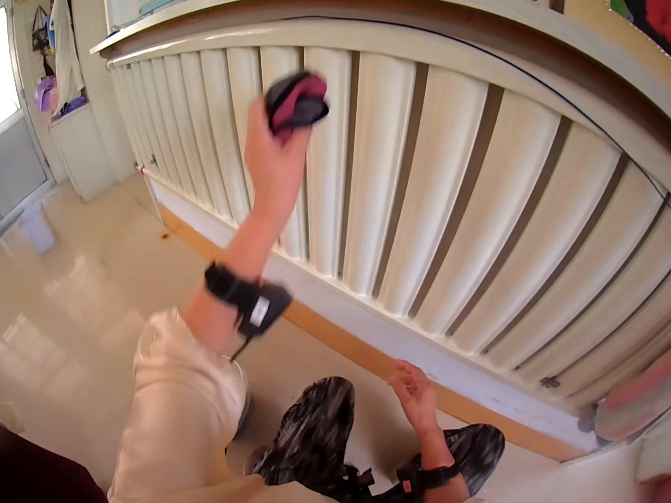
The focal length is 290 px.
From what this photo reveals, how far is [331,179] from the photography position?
17.63 inches

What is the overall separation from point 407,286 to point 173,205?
1207 mm

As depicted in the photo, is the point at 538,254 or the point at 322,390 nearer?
the point at 538,254

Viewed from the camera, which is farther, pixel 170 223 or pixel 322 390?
pixel 170 223

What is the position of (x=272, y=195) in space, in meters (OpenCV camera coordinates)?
(-0.064, -0.057, 0.280)

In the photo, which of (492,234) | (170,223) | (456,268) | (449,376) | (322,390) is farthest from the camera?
(170,223)

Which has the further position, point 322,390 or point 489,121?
point 322,390

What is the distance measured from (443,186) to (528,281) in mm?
190

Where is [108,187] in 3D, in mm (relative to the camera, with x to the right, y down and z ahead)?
(-1623, -452, 1527)

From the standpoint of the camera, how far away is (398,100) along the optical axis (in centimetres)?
30.0

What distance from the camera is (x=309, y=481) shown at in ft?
1.390

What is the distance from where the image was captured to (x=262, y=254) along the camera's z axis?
0.298 meters

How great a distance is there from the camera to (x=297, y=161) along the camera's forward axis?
0.902 feet

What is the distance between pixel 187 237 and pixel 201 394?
4.434 feet

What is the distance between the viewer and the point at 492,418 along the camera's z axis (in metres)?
0.899

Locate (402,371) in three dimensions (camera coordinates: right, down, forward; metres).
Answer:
(0.125, 0.220, 0.482)

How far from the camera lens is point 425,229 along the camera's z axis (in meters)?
0.404

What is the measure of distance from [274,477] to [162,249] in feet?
4.568

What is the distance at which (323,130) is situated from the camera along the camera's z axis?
385 millimetres

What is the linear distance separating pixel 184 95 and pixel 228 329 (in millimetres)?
553

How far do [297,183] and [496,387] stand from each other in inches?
30.62

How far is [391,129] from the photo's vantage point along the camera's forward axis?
1.081ft

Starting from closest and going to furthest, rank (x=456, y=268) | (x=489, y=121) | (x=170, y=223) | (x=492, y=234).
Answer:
(x=489, y=121) < (x=492, y=234) < (x=456, y=268) < (x=170, y=223)
